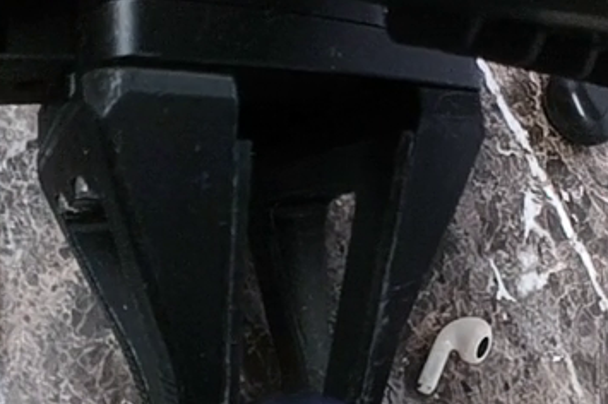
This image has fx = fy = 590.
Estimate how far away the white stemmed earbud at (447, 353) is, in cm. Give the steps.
Physical span ≈ 2.7 cm
Opposite edges: (421, 370), (491, 326)
Span in the image = sqrt((491 - 421)^2 + (370 - 326)^2) = 83 px
Depth = focal length * physical span / span in the image = 590 * 2.7 / 83 = 19.2 cm
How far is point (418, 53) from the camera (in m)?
0.094
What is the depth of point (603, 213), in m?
0.242
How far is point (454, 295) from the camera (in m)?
0.204
